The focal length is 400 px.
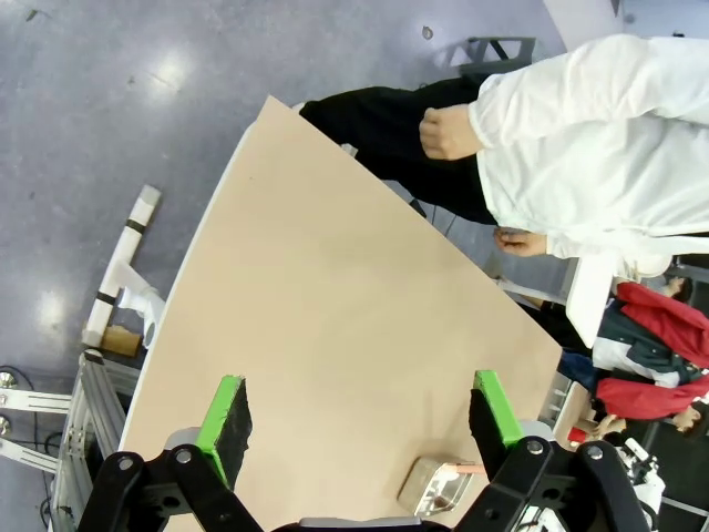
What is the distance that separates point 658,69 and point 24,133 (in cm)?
133.6

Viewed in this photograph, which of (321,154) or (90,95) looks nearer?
(321,154)

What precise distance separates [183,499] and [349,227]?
41.0 centimetres

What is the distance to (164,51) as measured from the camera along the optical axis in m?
0.988

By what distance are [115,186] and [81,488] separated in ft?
2.612

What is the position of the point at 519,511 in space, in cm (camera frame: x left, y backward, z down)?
(-3.9, -7.8, 5.7)

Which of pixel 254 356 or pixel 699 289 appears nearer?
pixel 254 356

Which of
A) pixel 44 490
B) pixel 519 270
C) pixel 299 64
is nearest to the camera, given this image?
pixel 44 490

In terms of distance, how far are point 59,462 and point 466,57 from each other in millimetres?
2504

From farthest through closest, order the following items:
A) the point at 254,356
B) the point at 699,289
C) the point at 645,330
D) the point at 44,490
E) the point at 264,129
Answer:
1. the point at 699,289
2. the point at 645,330
3. the point at 44,490
4. the point at 254,356
5. the point at 264,129

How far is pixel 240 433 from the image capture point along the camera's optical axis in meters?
0.138

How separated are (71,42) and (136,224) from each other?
58.7cm

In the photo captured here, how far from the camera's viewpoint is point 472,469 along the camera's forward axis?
72.2 centimetres

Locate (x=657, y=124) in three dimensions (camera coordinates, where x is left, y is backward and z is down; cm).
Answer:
(-44.2, -43.8, -21.5)

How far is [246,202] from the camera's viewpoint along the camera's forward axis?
0.392 metres

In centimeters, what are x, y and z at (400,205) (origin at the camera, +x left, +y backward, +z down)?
(-6.4, -53.9, -9.0)

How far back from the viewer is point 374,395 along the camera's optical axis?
1.881 feet

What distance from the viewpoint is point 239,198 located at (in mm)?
386

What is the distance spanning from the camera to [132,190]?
1018 millimetres

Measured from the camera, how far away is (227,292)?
15.53 inches

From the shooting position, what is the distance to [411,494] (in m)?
0.657

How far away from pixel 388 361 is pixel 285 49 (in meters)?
1.181

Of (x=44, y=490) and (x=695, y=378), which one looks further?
(x=695, y=378)
